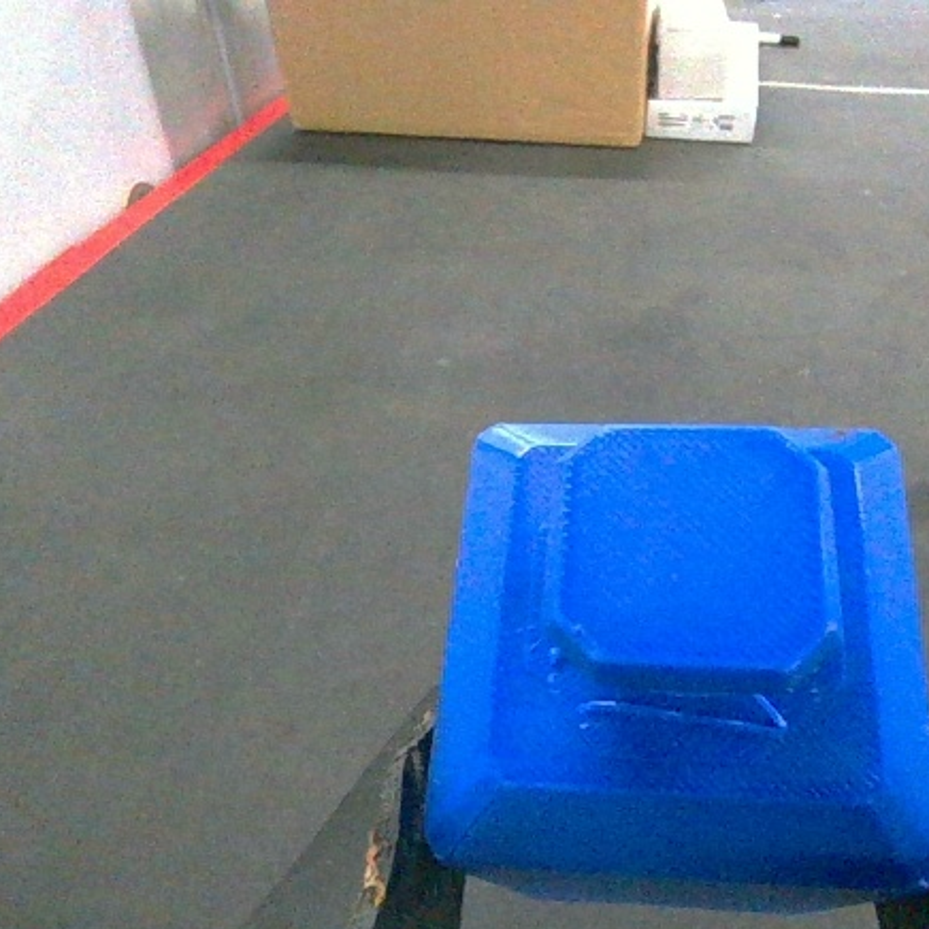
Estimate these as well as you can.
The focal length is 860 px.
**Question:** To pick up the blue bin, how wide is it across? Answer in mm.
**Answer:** 42

